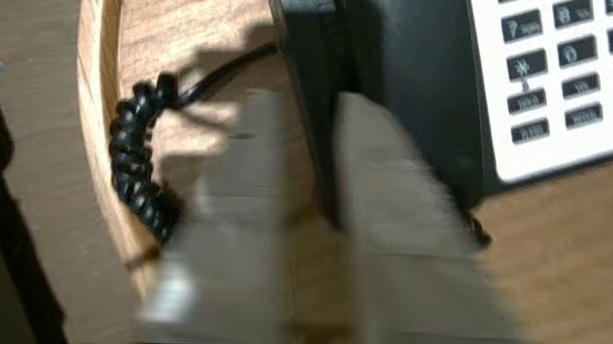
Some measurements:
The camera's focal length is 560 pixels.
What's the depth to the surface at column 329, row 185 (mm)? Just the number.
218
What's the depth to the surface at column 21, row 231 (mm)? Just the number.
851
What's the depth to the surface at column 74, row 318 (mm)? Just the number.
903
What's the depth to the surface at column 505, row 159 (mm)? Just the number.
224
